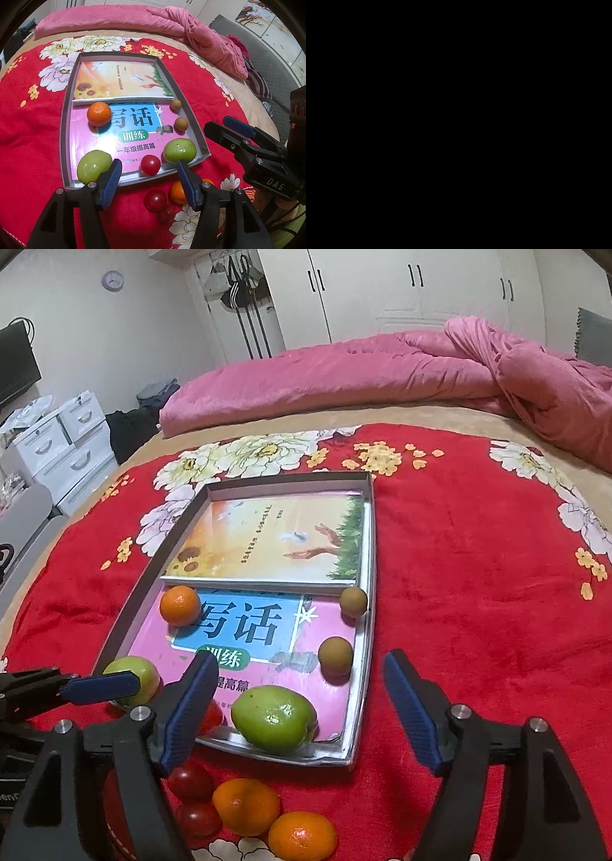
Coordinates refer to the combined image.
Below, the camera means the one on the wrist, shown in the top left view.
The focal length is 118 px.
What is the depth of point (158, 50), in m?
0.356
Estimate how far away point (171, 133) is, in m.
0.217
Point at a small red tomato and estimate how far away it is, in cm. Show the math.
Pixel: (150, 165)
Edge pixels: (140, 162), (160, 168)
Apparent size = √((160 - 140)² + (168 - 162)²) = 21 px
Real size ≈ 2.8 cm
Distance from the camera = focal length · real size / apparent size = 118 · 2.8 / 21 = 15.7 cm
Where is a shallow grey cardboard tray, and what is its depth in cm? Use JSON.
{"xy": [66, 122], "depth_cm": 14.6}
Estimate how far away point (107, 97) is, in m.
0.193
